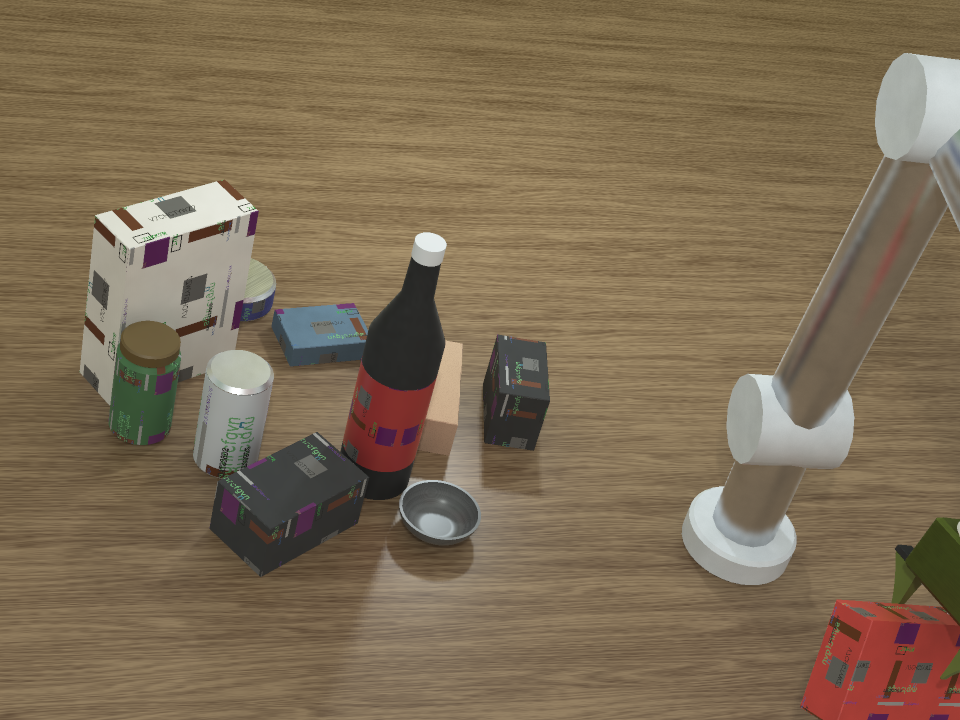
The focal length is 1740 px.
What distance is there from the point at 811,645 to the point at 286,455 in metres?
0.560

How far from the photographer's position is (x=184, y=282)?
1.753m

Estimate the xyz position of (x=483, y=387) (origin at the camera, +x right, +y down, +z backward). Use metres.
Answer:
(0.004, 0.031, -1.946)

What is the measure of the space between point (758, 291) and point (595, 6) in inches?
27.94

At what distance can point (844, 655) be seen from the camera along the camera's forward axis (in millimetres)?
1411

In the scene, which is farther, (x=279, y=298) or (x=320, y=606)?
(x=279, y=298)

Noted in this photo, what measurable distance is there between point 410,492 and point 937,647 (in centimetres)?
55.9

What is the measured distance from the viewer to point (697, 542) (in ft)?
5.896

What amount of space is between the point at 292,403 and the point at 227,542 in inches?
8.92

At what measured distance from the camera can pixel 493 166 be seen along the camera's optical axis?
7.568 feet

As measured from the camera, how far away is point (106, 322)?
5.732 feet

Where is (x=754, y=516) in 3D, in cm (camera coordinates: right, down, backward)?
(27.8, 15.9, -176.8)

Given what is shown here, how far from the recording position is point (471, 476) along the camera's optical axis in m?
1.835

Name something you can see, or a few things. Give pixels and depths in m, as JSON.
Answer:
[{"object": "bottle", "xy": [397, 377], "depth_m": 1.674}]

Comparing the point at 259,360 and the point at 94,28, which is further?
the point at 94,28

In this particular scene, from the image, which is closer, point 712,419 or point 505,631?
point 505,631

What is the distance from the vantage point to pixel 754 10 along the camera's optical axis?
2.839m

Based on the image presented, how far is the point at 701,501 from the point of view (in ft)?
6.009
